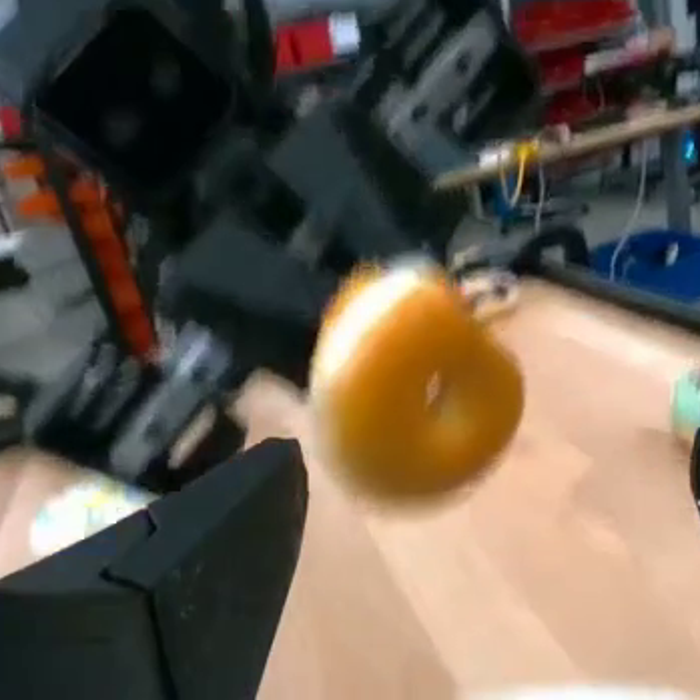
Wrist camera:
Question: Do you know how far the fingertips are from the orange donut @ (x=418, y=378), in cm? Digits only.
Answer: 1.9

